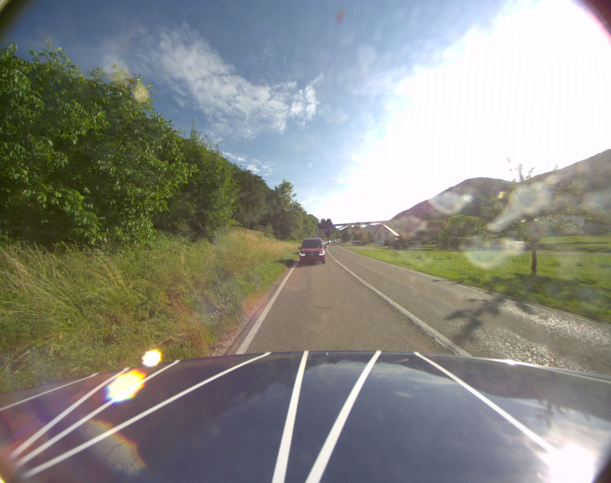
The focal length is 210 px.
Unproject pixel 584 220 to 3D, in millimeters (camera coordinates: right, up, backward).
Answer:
(14029, 1184, -10840)

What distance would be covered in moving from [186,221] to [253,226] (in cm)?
5615

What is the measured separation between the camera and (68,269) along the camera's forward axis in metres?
4.77

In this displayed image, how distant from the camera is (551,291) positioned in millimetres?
7250

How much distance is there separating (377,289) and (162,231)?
12.0 metres

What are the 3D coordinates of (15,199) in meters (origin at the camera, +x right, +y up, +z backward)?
(-7.32, 1.12, -5.40)

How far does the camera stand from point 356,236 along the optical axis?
77.8 metres

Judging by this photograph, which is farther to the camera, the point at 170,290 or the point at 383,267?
the point at 383,267

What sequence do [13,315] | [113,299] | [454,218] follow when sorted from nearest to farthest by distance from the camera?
1. [13,315]
2. [113,299]
3. [454,218]

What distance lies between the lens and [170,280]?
611cm

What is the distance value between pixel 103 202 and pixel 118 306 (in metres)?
5.69

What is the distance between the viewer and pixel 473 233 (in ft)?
179

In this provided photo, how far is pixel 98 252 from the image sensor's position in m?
6.69

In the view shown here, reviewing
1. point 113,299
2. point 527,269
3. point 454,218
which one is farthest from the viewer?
point 454,218

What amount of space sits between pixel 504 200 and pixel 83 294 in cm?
1884

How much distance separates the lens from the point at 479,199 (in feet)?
43.2

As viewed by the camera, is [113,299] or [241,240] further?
[241,240]

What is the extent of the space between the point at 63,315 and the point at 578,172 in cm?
1998

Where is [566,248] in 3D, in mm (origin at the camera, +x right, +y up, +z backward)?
(40662, -721, -33649)

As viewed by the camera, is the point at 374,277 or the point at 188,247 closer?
the point at 374,277

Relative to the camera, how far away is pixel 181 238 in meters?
13.0

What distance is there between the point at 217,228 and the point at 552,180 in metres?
19.2

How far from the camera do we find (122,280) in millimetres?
5598
